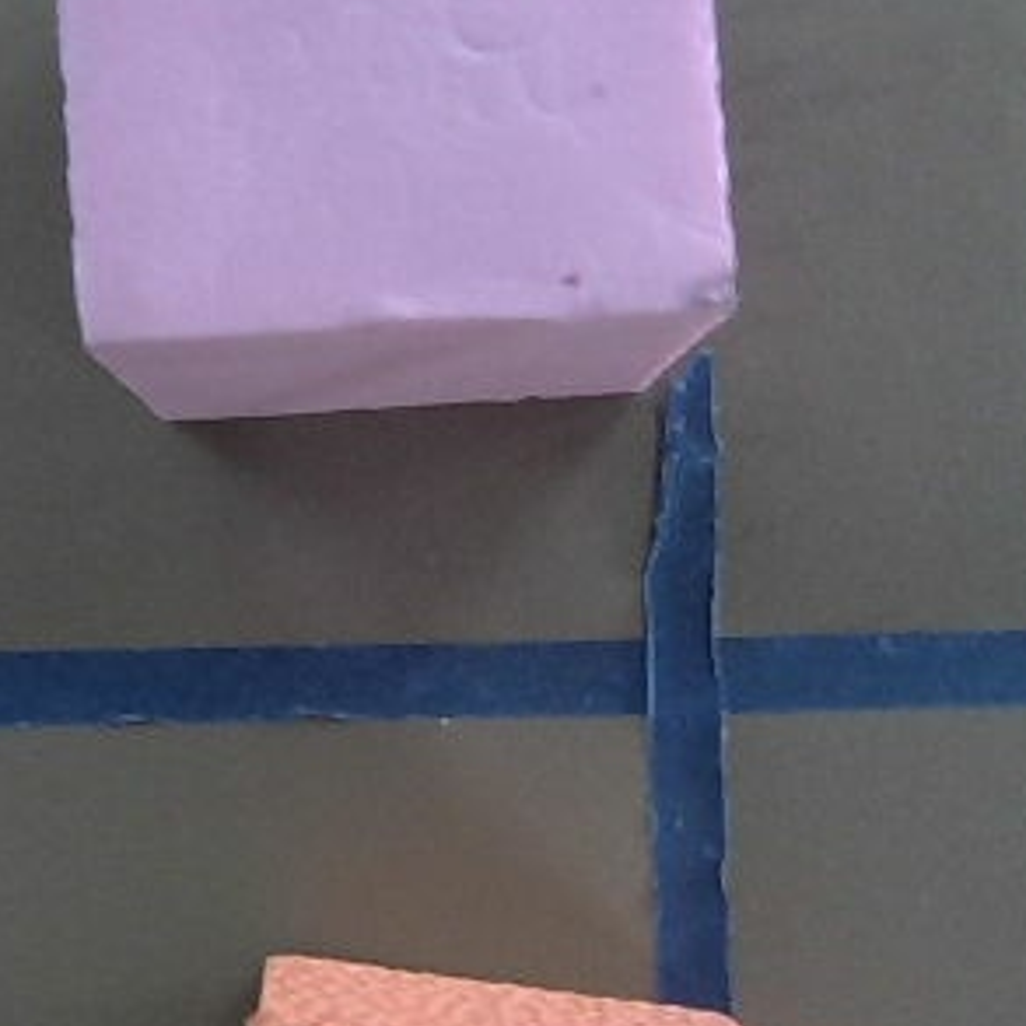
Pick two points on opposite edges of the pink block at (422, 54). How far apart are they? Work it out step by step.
Real size ≈ 6.2 cm
Endpoints: (66, 78), (713, 36)
Size in pixels = √((713 - 66)² + (78 - 36)²) = 648 px
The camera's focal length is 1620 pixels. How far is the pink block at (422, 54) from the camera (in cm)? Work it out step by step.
Depth = focal length × real size / size in pixels = 1620 × 6.2 / 648 = 15.5 cm
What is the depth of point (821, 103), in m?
0.214
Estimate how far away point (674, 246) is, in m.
0.153
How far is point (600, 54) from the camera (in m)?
0.154
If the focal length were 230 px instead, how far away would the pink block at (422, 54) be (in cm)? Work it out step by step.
Depth = focal length × real size / size in pixels = 230 × 6.2 / 648 = 2.2 cm
